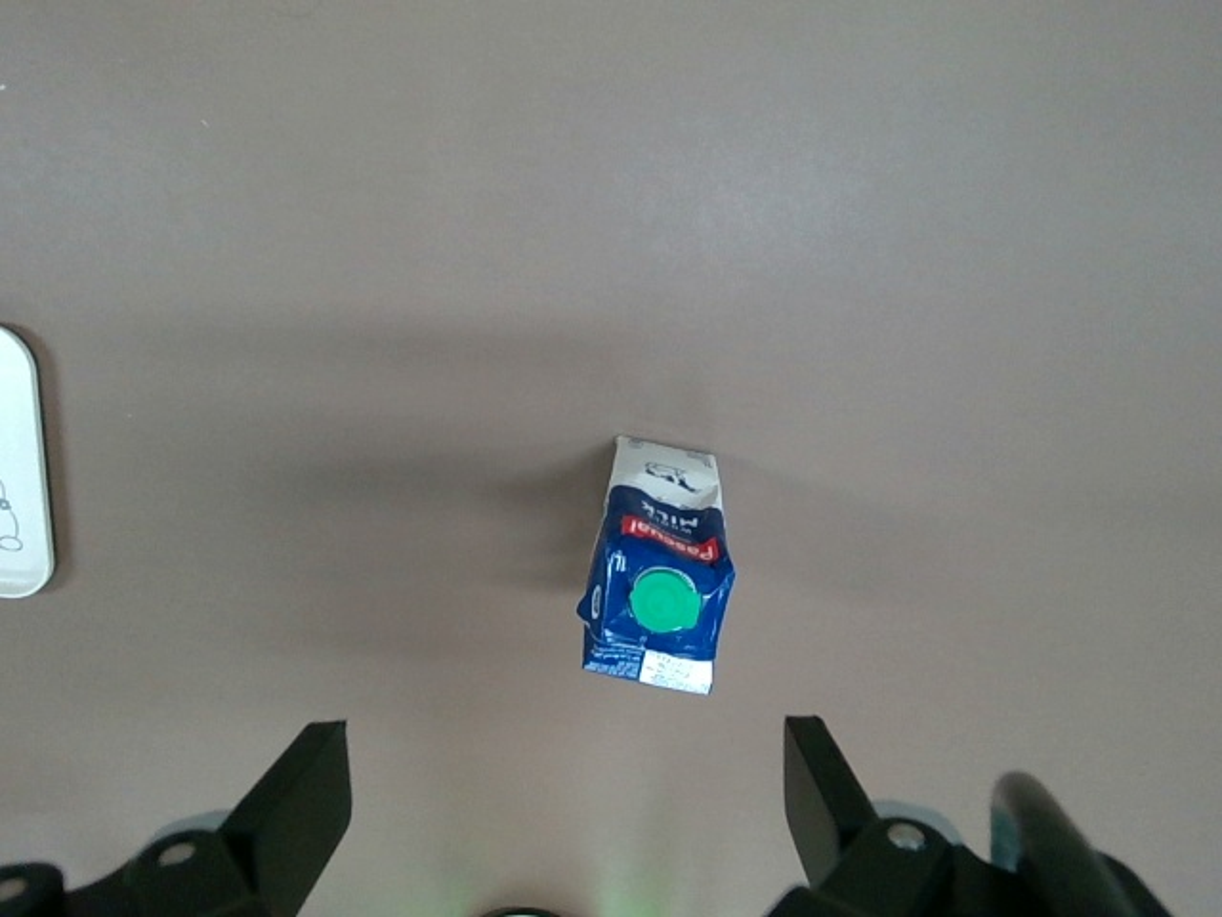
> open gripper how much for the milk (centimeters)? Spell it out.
seven centimetres
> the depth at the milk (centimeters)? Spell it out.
thirty-eight centimetres
